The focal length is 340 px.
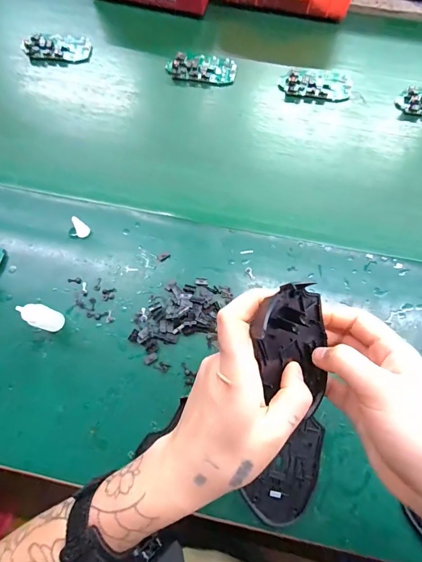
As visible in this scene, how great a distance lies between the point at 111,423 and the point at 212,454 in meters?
0.18

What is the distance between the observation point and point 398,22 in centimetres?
51.8

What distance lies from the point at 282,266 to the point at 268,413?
0.20m

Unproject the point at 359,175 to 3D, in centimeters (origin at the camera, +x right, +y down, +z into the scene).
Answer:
(19.0, -13.5, 43.8)

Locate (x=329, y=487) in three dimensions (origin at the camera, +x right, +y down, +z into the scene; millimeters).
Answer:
(116, 202, 333)

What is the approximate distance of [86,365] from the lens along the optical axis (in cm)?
36.9

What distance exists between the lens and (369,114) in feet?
1.53

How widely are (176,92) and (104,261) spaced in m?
0.27

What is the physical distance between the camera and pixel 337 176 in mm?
439

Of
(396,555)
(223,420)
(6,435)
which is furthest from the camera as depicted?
(6,435)

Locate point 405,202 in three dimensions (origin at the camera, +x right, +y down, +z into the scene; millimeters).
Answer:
(241, -97, 423)

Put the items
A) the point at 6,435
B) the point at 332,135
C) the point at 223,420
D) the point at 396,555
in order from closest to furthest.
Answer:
1. the point at 223,420
2. the point at 396,555
3. the point at 6,435
4. the point at 332,135

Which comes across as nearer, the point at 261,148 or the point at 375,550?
the point at 375,550

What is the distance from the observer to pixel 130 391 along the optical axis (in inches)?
14.18

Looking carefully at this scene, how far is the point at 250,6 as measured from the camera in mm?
527

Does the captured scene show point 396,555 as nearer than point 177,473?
No

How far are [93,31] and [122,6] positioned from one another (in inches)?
2.43

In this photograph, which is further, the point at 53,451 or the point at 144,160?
the point at 144,160

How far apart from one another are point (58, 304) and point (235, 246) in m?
0.21

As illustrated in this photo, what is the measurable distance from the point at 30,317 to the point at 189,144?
297 millimetres

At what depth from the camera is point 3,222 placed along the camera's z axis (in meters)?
0.41

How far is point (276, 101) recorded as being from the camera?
47.2 centimetres

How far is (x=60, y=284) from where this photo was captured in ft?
1.28
